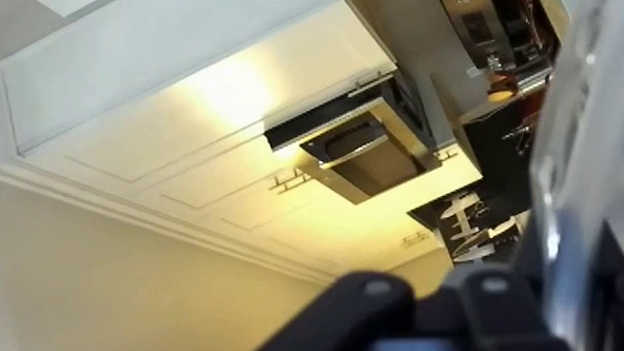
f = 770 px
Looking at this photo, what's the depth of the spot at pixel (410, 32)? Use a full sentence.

The spot at pixel (410, 32) has a depth from the camera of 249.8 cm.

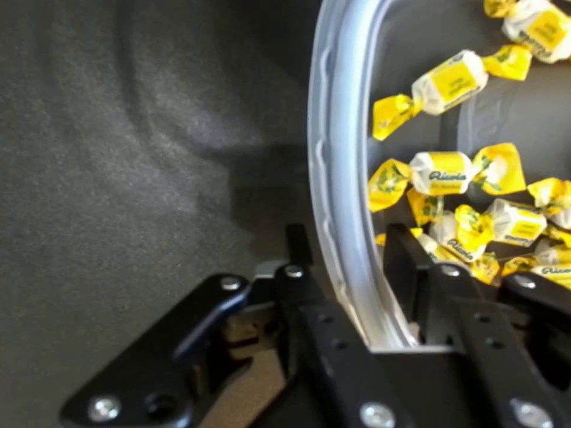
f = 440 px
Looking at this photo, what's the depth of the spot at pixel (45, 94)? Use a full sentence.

The spot at pixel (45, 94) has a depth from the camera of 16.9 cm.

